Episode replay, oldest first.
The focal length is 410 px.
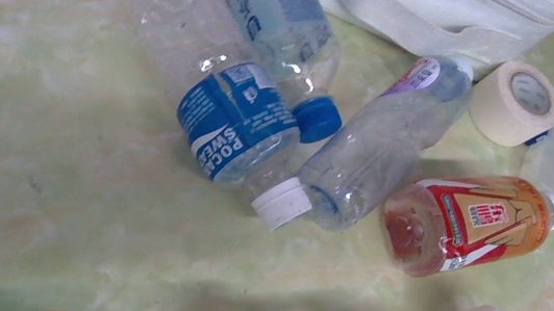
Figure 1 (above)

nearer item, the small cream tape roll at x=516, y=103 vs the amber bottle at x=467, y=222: the amber bottle
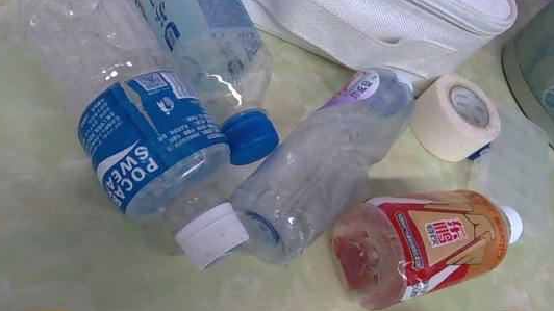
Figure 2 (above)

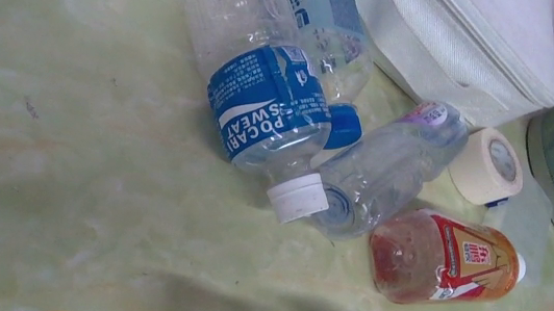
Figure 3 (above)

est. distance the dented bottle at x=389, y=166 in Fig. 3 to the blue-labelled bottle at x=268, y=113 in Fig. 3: 8.9 cm
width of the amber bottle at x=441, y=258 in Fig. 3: 5.0 cm
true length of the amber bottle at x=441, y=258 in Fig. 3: 10.5 cm
